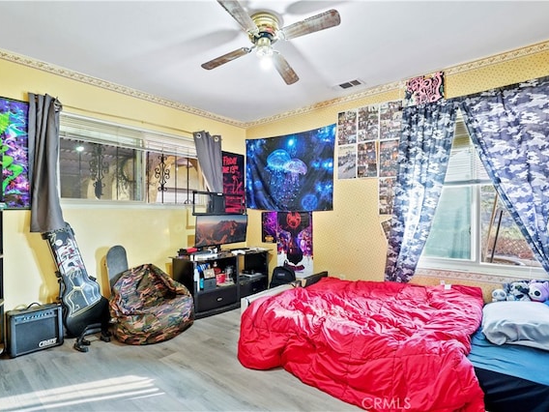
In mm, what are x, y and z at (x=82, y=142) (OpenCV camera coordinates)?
(-2037, -672, 3276)

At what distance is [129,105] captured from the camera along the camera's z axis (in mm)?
3512

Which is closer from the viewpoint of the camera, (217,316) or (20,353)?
(20,353)

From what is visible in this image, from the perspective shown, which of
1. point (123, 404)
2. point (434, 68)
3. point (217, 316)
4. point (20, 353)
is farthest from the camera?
point (217, 316)

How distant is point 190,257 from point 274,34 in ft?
8.27

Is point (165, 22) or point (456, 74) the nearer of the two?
point (165, 22)

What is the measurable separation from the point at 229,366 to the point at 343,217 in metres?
2.11

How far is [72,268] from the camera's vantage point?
115 inches

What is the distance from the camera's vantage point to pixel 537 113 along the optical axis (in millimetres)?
2599

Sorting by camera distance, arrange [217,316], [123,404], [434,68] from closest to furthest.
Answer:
[123,404] → [434,68] → [217,316]

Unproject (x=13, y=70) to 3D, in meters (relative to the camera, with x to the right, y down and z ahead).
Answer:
(-2.32, -1.20, 2.73)

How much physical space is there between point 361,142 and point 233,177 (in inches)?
75.9

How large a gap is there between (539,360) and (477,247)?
1378 millimetres

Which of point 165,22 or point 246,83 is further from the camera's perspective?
point 246,83

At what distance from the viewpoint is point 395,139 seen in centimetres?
334

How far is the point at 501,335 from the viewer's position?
6.55 feet

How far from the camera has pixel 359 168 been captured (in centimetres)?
363

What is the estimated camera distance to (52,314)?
2755 mm

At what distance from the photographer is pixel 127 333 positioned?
2.82 meters

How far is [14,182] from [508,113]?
4.39m

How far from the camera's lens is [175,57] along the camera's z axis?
2788 millimetres

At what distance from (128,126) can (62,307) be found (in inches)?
77.7

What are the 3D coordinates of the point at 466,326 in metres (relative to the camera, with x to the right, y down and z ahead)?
(1.32, 0.83, 2.14)
